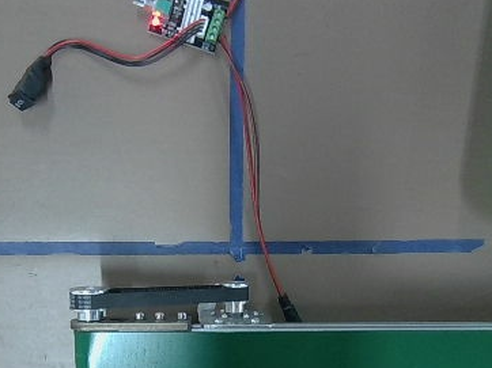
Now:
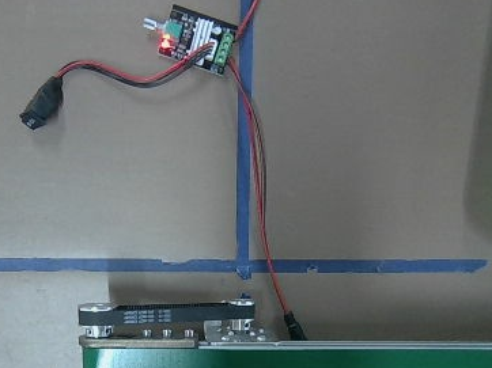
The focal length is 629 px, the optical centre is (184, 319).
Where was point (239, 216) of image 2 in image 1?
[233, 197]
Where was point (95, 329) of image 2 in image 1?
[87, 312]
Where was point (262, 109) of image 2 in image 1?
[255, 87]
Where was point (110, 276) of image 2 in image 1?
[102, 259]
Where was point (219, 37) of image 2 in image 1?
[210, 14]
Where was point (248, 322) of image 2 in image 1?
[242, 304]
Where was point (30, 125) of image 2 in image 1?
[19, 106]
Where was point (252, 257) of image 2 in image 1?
[245, 239]
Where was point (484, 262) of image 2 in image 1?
[481, 242]
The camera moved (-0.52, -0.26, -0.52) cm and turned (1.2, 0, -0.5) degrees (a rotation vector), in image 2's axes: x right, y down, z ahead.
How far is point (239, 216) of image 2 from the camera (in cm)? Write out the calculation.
Match in image 1: (233, 197)
Lens distortion: small
Corrected for the turn = (233, 197) rotated by (-1.2, 0, 0.5) degrees = (234, 211)
Disparity in x = 234 - 239 = -5 px, too small to triangulate
Depth ≈ 48.3 cm
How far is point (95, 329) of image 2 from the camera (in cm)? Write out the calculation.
Match in image 1: (87, 312)
Lens distortion: small
Corrected for the turn = (87, 312) rotated by (-1.2, 0, 0.5) degrees = (87, 324)
Disparity in x = 87 - 95 = -8 px, too small to triangulate
Depth ≈ 43.8 cm
